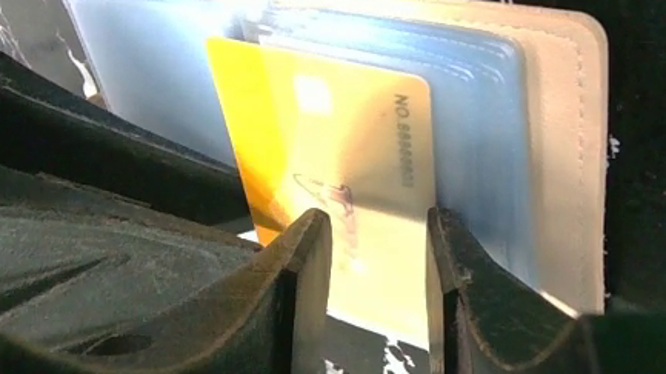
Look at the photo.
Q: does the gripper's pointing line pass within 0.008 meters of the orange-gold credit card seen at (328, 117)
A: No
